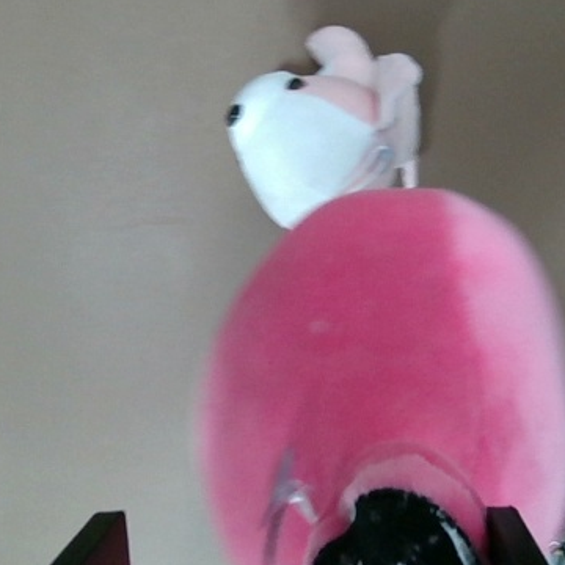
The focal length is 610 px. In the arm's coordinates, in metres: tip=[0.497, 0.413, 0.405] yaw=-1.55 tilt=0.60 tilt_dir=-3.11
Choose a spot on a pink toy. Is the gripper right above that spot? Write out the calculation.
Pink toy: at (386, 399)
Where the gripper would land: (307, 520)
Error right in the image ≈ 0.022 m
Error up in the image ≈ 0.014 m
Image right, in the arm's axes = (cos(yaw), sin(yaw)) = (cos(-1.55), sin(-1.55)) = (0.021, -1.000)
Image up, in the arm's axes = (-sin(yaw), cos(yaw)) = (1.000, 0.021)
Move = error right × image right + error up × image up = 0.022 × (0.021, -1.000) + 0.014 × (1.000, 0.021) = (0.014, -0.022) m
Goal = tip + move = (0.497, 0.413) + (0.014, -0.022) = (0.511, 0.391) m
Length of the move = √(0.014² + (-0.022)²) = 0.026 m
Lined up (within 0.02 m)? 0.026 ≥ 0.02, so no
